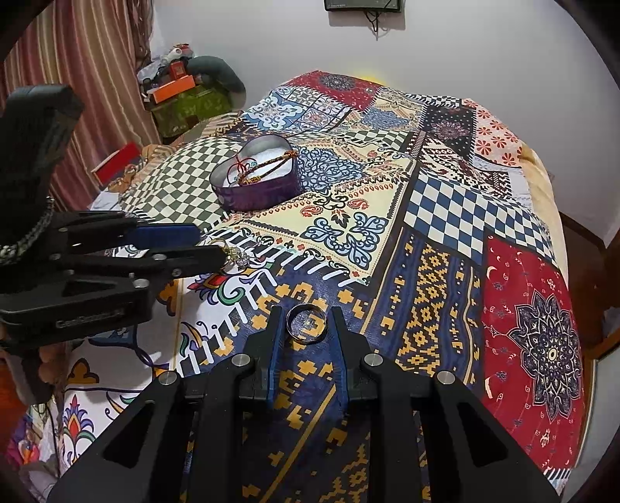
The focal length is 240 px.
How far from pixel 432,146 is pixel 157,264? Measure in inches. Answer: ~16.4 inches
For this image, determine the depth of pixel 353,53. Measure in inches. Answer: ~37.6 inches
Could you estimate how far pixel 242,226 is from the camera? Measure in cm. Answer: ~18.2 centimeters
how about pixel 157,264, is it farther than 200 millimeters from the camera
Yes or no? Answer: no
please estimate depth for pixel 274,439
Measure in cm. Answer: ~7.1 centimeters
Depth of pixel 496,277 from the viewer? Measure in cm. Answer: ~15.8 centimeters
